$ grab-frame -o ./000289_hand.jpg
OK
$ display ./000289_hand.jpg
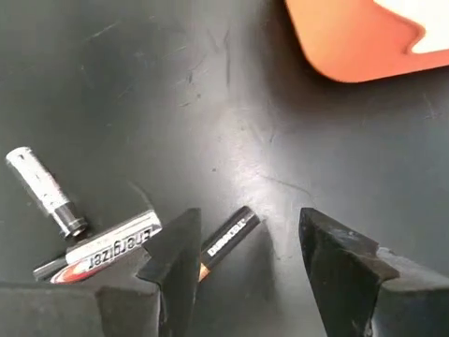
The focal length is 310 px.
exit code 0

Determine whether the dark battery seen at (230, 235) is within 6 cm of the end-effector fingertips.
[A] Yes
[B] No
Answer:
[A] Yes
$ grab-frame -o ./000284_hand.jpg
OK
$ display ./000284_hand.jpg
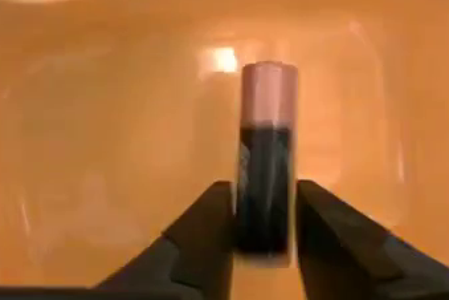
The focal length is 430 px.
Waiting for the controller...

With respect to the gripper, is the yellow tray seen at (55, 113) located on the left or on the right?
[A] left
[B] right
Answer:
[A] left
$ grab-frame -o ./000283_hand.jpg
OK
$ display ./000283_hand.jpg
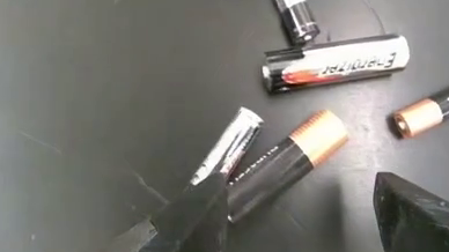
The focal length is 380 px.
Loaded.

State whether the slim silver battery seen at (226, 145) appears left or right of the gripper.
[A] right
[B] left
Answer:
[B] left
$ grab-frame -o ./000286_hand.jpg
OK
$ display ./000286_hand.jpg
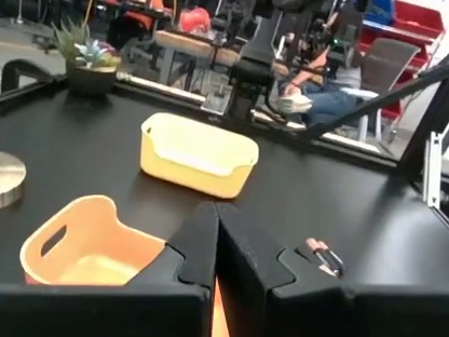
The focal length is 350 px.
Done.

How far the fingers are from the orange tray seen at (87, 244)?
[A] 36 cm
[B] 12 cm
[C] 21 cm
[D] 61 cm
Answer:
[C] 21 cm
